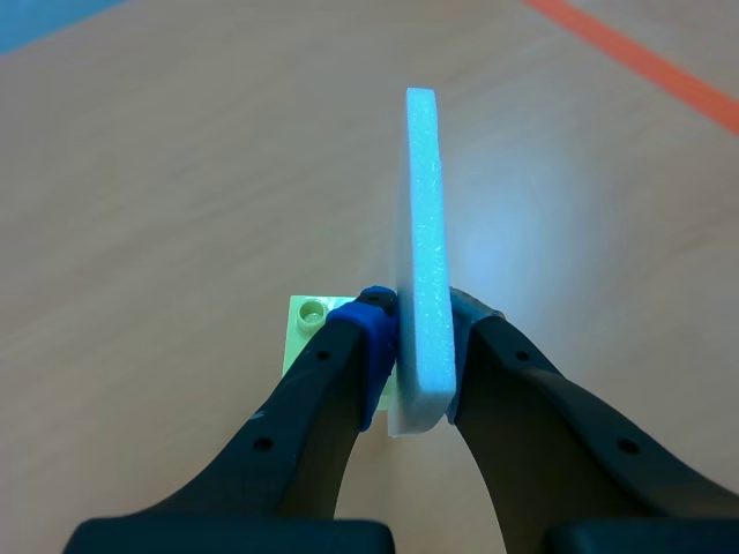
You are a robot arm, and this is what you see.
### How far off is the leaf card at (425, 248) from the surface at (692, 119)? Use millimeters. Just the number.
227

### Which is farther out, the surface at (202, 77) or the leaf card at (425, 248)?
surface at (202, 77)

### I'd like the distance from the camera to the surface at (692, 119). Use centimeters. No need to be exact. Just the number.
24

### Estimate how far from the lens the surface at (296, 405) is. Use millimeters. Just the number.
76

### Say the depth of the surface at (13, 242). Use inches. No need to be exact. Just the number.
10

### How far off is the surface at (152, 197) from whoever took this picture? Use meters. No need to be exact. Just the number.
0.26

